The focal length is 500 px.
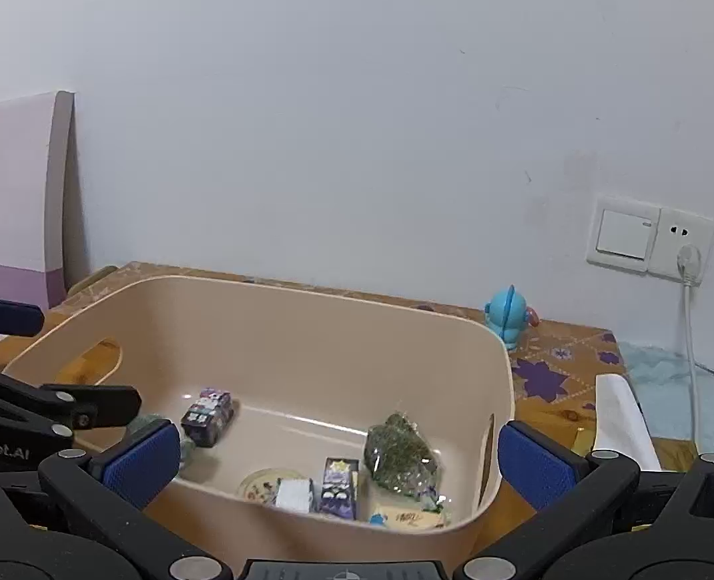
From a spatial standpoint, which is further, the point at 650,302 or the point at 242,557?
the point at 650,302

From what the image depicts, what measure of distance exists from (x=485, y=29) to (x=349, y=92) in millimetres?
186

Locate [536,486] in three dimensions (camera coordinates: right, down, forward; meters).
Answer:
(0.043, 0.046, 0.106)

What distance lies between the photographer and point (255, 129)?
638mm

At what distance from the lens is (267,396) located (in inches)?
16.44

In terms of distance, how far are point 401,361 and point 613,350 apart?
0.344m

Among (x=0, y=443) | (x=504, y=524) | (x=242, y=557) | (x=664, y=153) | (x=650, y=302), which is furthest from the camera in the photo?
(x=650, y=302)

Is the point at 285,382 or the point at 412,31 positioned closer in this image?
the point at 285,382

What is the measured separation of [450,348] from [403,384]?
1.91 inches

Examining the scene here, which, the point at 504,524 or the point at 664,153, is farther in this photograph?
the point at 664,153

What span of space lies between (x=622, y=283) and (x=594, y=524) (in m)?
0.608

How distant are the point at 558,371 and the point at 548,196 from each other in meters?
0.215

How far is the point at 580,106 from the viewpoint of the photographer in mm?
526

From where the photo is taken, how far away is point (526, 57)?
52.2 centimetres

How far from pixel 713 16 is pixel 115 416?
714mm

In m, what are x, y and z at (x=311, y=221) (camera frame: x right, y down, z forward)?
(-0.061, -0.092, 0.669)

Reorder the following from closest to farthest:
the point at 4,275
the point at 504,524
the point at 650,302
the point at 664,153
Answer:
the point at 504,524
the point at 664,153
the point at 650,302
the point at 4,275

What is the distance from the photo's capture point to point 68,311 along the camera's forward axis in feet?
1.925

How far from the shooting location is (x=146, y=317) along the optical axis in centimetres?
39.7

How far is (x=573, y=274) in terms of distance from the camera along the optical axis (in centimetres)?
60.3

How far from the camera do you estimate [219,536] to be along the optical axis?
202 mm

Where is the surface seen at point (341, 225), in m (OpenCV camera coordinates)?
(-0.020, -0.086, 0.660)

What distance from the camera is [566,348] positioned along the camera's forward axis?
1.842 feet
